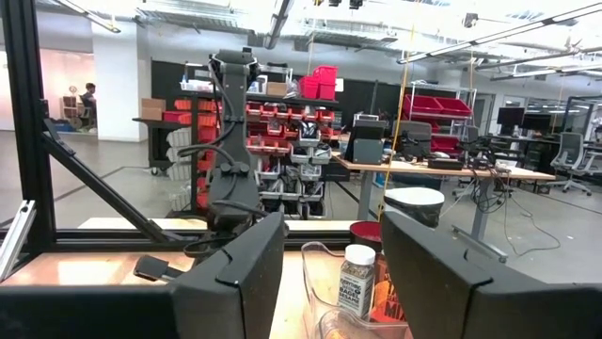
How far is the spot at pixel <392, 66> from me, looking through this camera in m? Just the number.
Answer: 5.20
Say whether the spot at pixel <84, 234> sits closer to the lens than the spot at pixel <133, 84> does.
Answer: Yep.
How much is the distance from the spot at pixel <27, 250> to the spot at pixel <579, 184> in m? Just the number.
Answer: 6.98
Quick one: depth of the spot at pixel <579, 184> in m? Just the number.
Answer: 5.15
